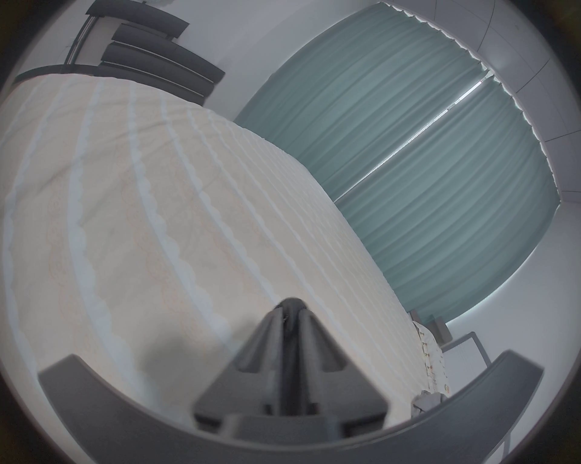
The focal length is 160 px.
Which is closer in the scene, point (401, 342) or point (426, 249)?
point (401, 342)

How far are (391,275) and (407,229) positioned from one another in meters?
0.43

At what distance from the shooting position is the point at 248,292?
0.16m

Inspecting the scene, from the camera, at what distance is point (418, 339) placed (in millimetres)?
742

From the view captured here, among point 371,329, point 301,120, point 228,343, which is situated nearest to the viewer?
point 228,343

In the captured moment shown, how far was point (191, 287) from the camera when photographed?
11.9 centimetres

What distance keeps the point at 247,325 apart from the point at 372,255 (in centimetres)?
140.0

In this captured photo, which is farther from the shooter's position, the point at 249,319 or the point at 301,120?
the point at 301,120

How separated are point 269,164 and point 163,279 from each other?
48.0 centimetres

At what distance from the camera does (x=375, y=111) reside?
3.473 ft

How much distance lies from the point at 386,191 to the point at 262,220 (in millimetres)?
1278

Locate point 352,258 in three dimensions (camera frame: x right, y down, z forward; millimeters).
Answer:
(234, 102, 561)

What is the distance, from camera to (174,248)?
0.413ft

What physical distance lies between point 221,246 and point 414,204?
1.45 meters

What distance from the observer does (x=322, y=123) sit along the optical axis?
50.81 inches

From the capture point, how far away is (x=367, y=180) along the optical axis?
3.993 ft

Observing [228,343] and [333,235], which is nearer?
[228,343]

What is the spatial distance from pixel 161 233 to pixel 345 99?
173.2cm

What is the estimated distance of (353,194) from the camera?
4.229 ft

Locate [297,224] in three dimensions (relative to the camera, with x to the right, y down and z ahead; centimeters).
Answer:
(1.8, -1.7, 36.7)

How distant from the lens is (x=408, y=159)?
103.2 centimetres

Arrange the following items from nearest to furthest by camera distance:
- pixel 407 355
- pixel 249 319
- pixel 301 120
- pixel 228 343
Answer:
pixel 228 343
pixel 249 319
pixel 407 355
pixel 301 120

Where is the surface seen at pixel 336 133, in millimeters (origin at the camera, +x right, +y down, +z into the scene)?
(429, -889, 1254)
